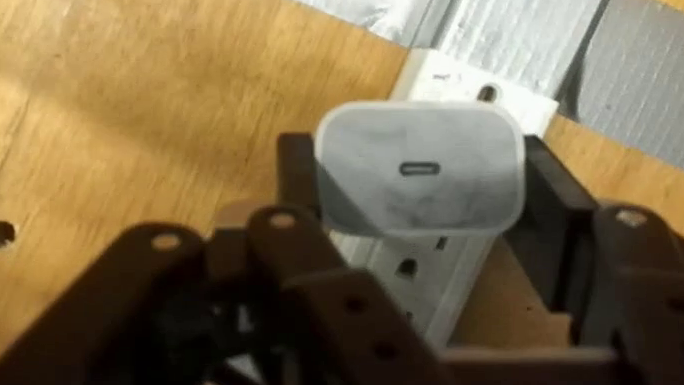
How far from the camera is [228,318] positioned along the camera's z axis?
0.119 meters

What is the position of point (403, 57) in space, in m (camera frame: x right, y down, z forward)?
(0.020, -0.044, 0.241)

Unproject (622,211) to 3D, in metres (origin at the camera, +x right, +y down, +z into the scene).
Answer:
(0.048, 0.003, 0.132)

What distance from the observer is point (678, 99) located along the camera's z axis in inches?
10.21

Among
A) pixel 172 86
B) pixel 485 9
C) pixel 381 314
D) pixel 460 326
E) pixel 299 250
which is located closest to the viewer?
pixel 381 314

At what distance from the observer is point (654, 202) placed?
266 mm

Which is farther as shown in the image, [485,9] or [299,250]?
[485,9]

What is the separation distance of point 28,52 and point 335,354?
0.182 m

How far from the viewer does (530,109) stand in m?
0.221

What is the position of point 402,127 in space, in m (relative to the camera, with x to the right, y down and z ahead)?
(0.012, -0.014, 0.153)

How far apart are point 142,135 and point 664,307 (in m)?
0.176

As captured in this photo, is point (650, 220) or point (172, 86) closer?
point (650, 220)

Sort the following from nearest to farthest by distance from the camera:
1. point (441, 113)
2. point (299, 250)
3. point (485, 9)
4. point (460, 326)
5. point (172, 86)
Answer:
point (299, 250) < point (441, 113) < point (485, 9) < point (172, 86) < point (460, 326)

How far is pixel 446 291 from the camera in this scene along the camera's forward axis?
230 mm

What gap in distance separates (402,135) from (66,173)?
0.131 m

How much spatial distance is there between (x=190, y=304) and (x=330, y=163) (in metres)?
0.051

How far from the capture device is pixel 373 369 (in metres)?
0.083

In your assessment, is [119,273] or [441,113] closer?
[119,273]

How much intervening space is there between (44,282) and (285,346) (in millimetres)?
162

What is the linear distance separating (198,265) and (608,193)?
0.614 ft

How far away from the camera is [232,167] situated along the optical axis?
24.1cm

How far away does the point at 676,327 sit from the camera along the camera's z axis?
0.307 feet

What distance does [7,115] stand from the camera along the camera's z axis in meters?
0.228
